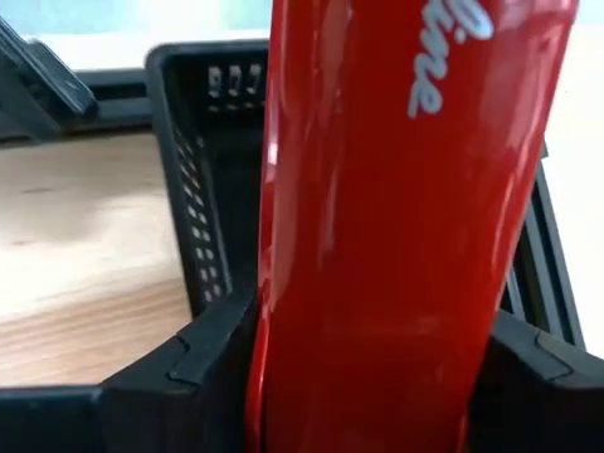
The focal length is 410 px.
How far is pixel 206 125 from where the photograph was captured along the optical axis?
0.508ft

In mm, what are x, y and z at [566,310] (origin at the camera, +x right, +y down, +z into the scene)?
(126, 40, 188)

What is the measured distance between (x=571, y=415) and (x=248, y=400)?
0.054 m

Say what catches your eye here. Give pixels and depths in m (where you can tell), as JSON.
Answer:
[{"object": "long glossy red stapler", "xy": [404, 188], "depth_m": 0.056}, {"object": "black perforated crate", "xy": [196, 164]}]

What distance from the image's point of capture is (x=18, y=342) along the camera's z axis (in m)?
0.148

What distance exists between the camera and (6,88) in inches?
5.24

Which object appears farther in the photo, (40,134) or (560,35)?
(40,134)

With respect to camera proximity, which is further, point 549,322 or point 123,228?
point 549,322

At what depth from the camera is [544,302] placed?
0.614ft

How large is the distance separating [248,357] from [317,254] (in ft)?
0.113

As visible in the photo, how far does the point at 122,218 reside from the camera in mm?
162

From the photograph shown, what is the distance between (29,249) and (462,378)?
0.154m

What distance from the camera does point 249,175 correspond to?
0.580ft

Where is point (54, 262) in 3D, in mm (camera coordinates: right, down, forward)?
(-93, 13, 154)

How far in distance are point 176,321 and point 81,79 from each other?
9.6 cm

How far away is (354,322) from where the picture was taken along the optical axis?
0.063 metres

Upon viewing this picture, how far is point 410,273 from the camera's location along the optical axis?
0.060 meters

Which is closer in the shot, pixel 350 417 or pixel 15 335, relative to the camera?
pixel 350 417
